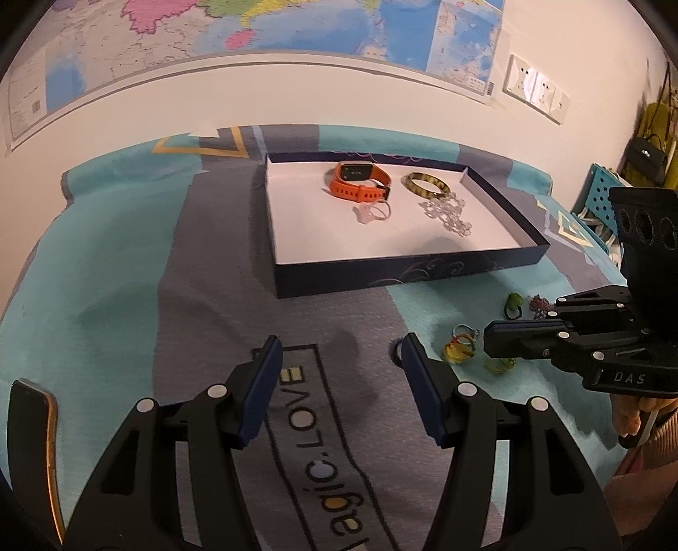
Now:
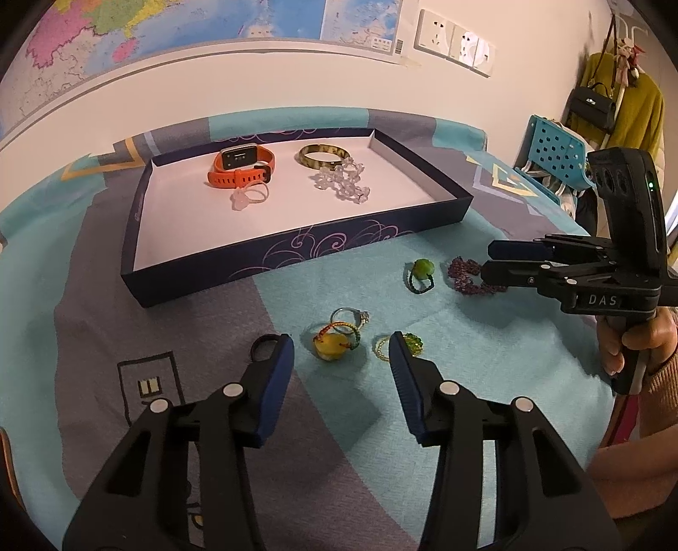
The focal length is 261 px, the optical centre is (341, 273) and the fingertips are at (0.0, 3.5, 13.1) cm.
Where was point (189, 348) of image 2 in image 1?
[332, 342]
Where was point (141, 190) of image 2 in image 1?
[267, 184]
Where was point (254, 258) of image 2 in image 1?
[394, 272]
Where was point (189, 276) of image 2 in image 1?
[334, 277]
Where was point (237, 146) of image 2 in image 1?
[354, 161]
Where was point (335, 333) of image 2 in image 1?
[460, 343]
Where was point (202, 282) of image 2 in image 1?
[343, 284]
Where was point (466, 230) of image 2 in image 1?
[541, 272]
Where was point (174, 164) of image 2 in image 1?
[288, 164]
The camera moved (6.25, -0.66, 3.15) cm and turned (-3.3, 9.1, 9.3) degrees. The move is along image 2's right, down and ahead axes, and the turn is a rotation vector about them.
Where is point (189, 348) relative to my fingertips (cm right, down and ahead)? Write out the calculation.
Same point in image 1: (332, 342)
Lens distortion: too large to triangulate
Estimated depth ≈ 12.5 cm
Right of the camera ≈ -8.6 cm
Down from the camera ≈ 4.2 cm
Offset = (right, down, depth) − fingertips = (-8.6, 4.2, 12.5) − (0.0, 3.5, 13.1) = (-8.6, 0.7, -0.6) cm
Between the fingers? no
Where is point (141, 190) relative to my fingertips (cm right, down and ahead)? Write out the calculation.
Same point in image 1: (267, 184)
Lens distortion: too large to triangulate
Estimated depth ≈ 17.7 cm
Right of the camera ≈ -18.2 cm
Down from the camera ≈ -7.6 cm
Offset = (right, down, depth) − fingertips = (-18.2, -7.6, 17.7) − (0.0, 3.5, 13.1) = (-18.2, -11.1, 4.6) cm
Between the fingers? no
